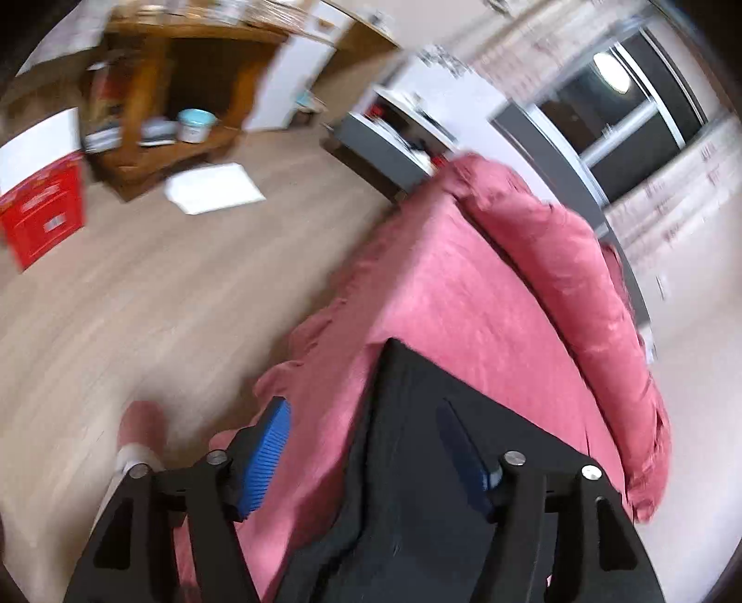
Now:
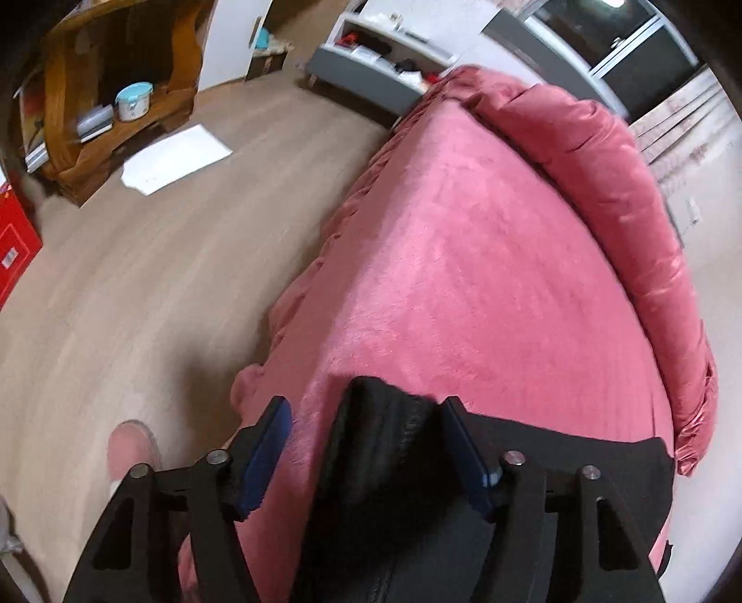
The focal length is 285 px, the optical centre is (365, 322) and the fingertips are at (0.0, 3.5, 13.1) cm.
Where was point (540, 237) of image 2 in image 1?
[489, 300]
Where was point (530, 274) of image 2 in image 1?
[478, 319]
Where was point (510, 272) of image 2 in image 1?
[464, 315]
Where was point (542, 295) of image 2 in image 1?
[484, 331]
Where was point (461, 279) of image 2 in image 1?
[436, 313]
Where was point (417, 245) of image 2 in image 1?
[415, 293]
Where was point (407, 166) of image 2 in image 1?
[412, 247]
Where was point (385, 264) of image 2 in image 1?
[401, 299]
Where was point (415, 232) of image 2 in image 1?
[414, 286]
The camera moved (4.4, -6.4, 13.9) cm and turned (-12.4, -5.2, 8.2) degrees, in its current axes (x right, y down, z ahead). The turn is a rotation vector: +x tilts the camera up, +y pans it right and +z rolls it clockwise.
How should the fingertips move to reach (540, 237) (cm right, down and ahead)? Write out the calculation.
Same point in image 1: (489, 300)
Lens distortion: too large to triangulate
Depth by eye ≈ 22.1 cm
Right of the camera ≈ 16.2 cm
Down from the camera ≈ -8.0 cm
From the fingertips = (right, down, depth) − fingertips = (16.2, -8.0, 22.1) − (0.0, 3.5, 13.1) = (16.2, -11.5, 9.0) cm
Would the fingertips close on that exact spot? no
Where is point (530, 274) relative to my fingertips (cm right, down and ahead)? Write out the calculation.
Same point in image 1: (478, 319)
Lens distortion: too large to triangulate
Depth by eye ≈ 18.7 cm
Right of the camera ≈ 12.4 cm
Down from the camera ≈ -3.7 cm
From the fingertips = (right, down, depth) − fingertips = (12.4, -3.7, 18.7) − (0.0, 3.5, 13.1) = (12.4, -7.2, 5.6) cm
Would the fingertips close on that exact spot? no
